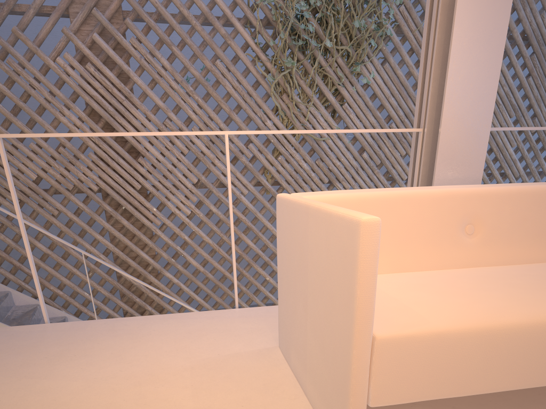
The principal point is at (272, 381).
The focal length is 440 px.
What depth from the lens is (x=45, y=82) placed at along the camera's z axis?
2098mm

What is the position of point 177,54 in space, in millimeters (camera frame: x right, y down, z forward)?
(-482, -1647, 2209)

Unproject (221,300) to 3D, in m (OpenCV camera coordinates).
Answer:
(-0.33, -0.51, 2.82)

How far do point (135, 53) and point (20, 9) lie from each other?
528mm

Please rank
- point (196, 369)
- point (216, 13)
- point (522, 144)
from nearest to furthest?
point (196, 369), point (522, 144), point (216, 13)

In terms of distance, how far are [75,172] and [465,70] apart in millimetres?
1936

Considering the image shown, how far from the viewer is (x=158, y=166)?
239cm

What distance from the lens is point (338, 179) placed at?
2717 mm

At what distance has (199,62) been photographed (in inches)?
136

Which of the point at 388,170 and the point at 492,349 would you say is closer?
the point at 492,349

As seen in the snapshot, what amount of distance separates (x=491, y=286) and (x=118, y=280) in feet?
7.72

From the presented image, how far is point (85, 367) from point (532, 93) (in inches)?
133

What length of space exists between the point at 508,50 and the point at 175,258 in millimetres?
2414

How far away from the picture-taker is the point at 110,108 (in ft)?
7.28

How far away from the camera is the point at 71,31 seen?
80.9 inches

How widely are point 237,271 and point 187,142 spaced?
6.10ft

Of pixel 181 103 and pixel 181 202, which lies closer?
pixel 181 103

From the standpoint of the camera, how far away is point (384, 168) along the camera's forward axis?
13.3ft

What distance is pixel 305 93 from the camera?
8.12 ft

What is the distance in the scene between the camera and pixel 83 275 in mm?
2509

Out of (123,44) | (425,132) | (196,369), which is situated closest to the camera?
(196,369)

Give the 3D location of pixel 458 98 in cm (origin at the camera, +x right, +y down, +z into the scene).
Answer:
(49, -74, 115)
